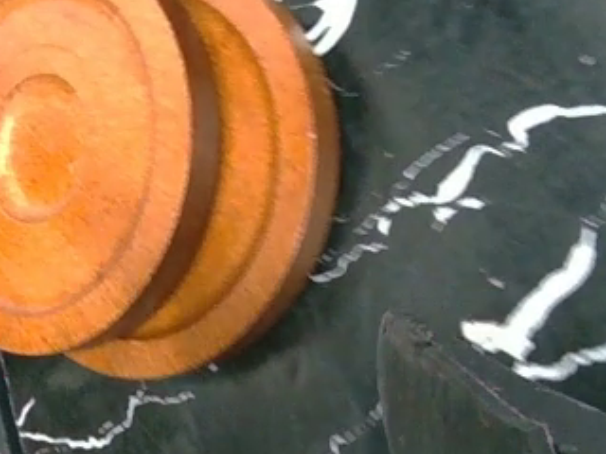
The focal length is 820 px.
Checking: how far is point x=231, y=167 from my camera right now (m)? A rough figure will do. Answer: 0.19 m
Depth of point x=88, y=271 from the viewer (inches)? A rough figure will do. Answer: 8 in
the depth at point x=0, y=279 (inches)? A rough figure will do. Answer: 8 in
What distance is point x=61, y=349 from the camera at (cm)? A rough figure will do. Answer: 20 cm
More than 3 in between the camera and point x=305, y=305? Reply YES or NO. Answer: YES
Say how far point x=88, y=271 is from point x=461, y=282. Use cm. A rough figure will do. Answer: 9 cm
